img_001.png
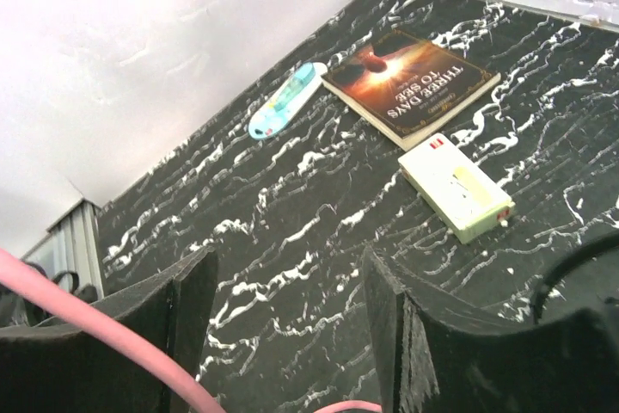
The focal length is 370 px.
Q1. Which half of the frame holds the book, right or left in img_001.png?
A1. Right.

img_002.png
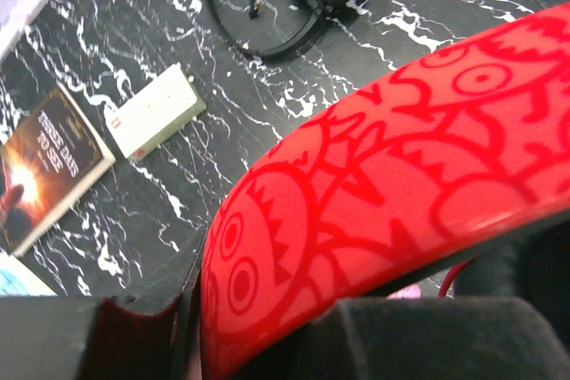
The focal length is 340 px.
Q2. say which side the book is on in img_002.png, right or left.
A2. Left.

